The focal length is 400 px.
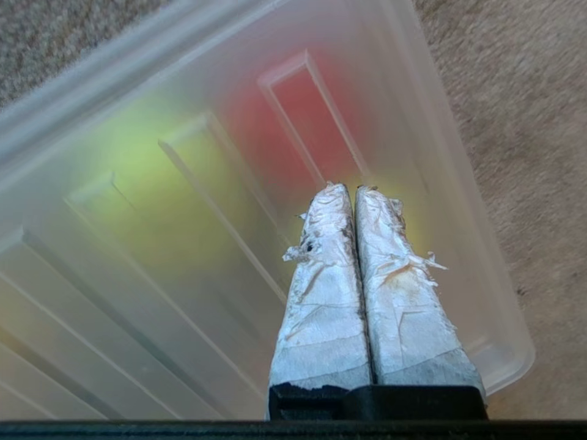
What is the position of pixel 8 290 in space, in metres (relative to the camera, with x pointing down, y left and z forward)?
(0.034, 0.134, 0.195)

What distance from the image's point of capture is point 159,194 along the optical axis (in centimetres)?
18.9

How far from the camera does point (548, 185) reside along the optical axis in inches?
9.34

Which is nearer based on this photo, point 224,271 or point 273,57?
point 273,57

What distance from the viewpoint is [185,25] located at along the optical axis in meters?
0.171

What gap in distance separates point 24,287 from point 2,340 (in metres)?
0.034

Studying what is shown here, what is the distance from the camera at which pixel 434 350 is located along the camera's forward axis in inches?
3.02

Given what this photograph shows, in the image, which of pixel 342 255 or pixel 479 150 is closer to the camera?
pixel 342 255

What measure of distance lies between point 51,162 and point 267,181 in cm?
9.4

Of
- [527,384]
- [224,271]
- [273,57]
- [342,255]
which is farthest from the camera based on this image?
[527,384]

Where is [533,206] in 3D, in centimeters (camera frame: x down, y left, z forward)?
(-0.8, -15.3, 24.0)

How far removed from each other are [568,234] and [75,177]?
0.955 ft

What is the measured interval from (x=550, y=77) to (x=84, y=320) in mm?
286

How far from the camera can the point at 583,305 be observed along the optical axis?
27.3 cm

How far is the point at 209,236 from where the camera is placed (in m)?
0.200

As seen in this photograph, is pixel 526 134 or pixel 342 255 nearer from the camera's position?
pixel 342 255

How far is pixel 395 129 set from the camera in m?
0.195

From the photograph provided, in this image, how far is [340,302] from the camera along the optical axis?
0.293ft

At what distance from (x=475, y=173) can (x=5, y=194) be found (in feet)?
0.780

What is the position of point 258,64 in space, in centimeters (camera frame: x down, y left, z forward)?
(-6.8, 1.4, 17.4)

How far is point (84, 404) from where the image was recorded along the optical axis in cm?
22.5

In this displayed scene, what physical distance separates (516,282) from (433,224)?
0.294 ft

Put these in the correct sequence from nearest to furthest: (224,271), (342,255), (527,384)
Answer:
1. (342,255)
2. (224,271)
3. (527,384)
